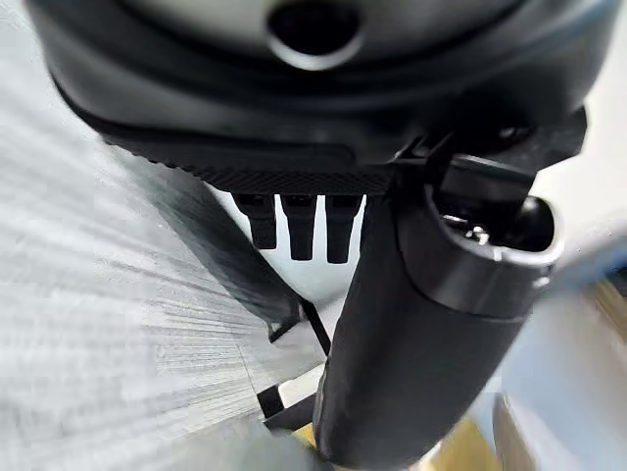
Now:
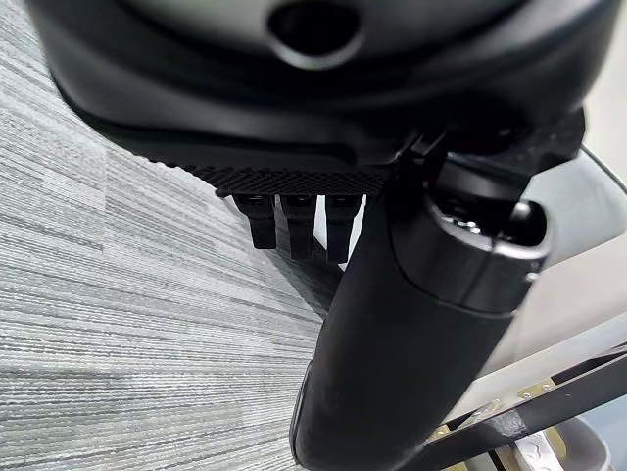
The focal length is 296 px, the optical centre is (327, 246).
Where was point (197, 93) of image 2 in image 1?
on the gripper
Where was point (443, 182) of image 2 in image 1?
on the gripper
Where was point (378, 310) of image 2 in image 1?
on the gripper
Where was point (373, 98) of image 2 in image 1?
on the gripper
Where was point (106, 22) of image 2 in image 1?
on the gripper
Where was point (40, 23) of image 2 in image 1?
on the gripper
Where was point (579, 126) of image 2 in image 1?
on the gripper
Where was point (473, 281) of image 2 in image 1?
on the gripper
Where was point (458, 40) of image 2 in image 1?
on the gripper
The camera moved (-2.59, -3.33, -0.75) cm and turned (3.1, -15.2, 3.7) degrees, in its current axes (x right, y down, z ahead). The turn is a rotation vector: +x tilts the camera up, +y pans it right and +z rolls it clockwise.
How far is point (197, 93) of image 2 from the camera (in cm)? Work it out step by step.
Match in image 1: it moves with the camera, so can't triangulate
Depth ≈ 4.8 cm
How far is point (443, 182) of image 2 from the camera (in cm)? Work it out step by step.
Match in image 1: it moves with the camera, so can't triangulate
Depth ≈ 5.8 cm
